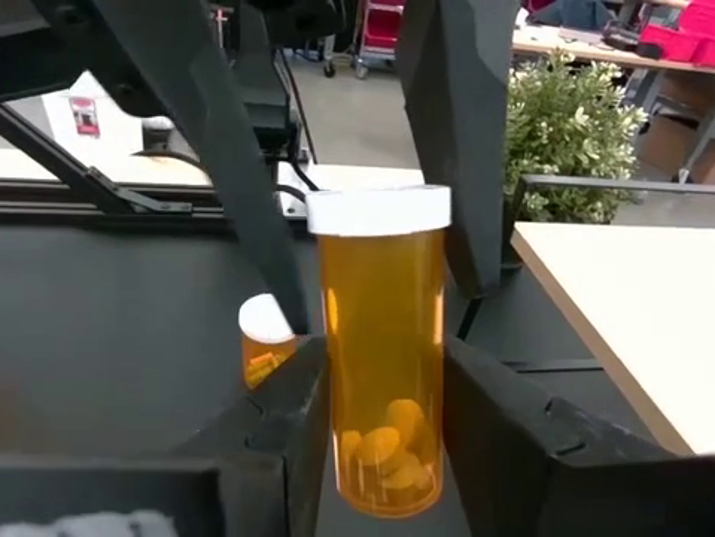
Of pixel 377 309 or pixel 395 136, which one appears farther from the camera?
pixel 395 136

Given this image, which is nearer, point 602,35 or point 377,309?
point 377,309

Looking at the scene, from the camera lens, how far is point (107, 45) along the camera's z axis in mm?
98

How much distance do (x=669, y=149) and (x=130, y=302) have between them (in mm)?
3421

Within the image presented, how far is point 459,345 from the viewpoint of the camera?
9.8 centimetres

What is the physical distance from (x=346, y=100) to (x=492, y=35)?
11.413ft

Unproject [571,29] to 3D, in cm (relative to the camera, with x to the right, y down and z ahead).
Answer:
(115.7, -129.9, 266.8)

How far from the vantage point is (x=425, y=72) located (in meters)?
0.096

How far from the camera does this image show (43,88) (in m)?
0.120

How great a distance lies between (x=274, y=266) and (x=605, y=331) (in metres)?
0.213

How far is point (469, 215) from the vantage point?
8.7 centimetres

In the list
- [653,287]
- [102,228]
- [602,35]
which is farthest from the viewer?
[602,35]

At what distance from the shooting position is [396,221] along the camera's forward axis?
81mm

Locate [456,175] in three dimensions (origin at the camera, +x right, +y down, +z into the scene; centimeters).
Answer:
(1.7, -1.6, 8.6)

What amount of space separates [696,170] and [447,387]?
356.0cm

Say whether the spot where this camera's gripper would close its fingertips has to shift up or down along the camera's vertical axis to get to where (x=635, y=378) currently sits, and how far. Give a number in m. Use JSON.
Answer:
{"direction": "down", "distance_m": 0.030}

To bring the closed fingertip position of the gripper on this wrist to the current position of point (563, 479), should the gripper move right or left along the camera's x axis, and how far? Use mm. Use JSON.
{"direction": "right", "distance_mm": 19}

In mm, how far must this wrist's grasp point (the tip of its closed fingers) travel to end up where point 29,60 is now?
115

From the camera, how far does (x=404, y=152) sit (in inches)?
110.22

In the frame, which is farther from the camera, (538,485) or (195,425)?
(195,425)

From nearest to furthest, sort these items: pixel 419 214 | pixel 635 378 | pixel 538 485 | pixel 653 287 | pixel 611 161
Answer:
1. pixel 538 485
2. pixel 419 214
3. pixel 635 378
4. pixel 653 287
5. pixel 611 161

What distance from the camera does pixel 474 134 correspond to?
0.283ft

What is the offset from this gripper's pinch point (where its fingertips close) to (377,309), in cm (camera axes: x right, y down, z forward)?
(-0.1, -1.2, -2.4)

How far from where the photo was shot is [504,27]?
8.6 centimetres

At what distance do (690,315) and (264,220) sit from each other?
0.890 ft

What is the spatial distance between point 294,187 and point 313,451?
0.494 meters

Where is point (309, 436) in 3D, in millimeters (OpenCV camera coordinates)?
(-7, 25, 71)
